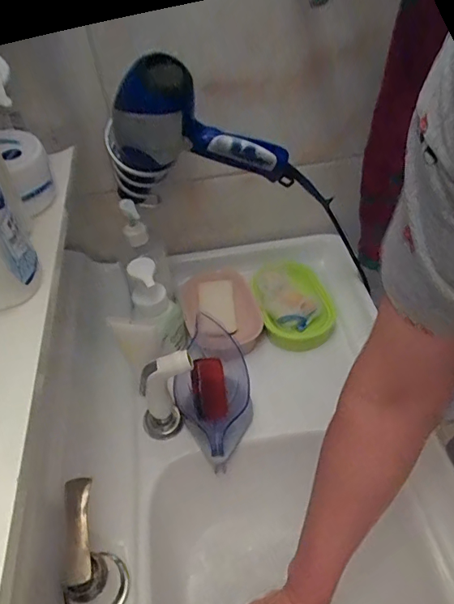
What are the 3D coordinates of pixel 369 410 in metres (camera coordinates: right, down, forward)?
(0.124, 0.095, 0.398)

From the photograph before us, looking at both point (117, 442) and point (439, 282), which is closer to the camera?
point (439, 282)

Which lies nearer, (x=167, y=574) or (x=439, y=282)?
(x=439, y=282)

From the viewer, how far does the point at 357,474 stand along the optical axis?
1.351 feet

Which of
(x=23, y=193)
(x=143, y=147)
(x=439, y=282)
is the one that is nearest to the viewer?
(x=439, y=282)

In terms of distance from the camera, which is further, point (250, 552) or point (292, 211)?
point (292, 211)

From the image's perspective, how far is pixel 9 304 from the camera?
34.3 centimetres

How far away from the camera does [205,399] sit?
555 millimetres

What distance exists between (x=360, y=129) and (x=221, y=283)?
1.013 feet

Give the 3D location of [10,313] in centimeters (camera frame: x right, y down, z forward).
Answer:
(-16.4, 0.9, 34.8)

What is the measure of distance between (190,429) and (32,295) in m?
0.32

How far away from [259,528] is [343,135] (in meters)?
0.56

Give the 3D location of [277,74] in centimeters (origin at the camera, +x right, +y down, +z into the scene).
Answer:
(6.5, -29.1, 58.7)

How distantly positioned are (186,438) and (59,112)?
0.41 m

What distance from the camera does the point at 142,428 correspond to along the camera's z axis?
60.4cm

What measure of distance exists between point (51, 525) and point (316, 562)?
0.915 ft

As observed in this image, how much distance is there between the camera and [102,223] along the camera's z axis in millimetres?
699

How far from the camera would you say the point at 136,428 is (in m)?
0.60

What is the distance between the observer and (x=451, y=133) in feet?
0.86

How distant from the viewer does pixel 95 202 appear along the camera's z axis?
2.116 feet

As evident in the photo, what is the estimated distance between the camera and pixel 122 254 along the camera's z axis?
2.599ft

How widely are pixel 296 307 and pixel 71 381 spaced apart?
0.32 m

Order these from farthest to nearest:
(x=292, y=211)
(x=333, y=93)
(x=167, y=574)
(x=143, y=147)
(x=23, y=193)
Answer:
(x=292, y=211), (x=333, y=93), (x=167, y=574), (x=143, y=147), (x=23, y=193)
